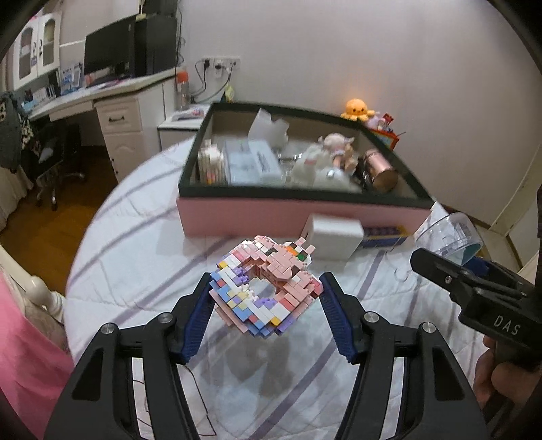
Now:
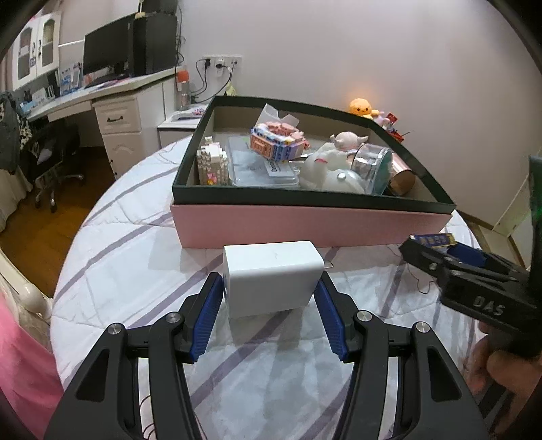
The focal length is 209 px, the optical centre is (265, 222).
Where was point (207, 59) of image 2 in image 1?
[207, 60]
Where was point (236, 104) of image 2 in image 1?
[233, 109]
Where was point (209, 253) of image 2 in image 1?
[208, 240]
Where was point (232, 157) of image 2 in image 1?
[229, 158]
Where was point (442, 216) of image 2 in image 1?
[422, 210]
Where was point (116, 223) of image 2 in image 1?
[126, 216]
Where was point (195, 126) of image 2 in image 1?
[194, 126]
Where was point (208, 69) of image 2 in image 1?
[208, 70]
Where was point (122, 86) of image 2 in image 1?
[124, 87]
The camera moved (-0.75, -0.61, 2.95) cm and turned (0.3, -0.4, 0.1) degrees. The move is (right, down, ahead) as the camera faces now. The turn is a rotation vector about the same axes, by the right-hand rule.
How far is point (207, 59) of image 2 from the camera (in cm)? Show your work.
Same point in image 1: (207, 60)
Lens distortion: too large to triangulate
Estimated depth: about 94.9 cm
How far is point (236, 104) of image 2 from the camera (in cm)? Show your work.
Same point in image 1: (233, 109)
Lens distortion: too large to triangulate
Estimated depth: about 28.1 cm
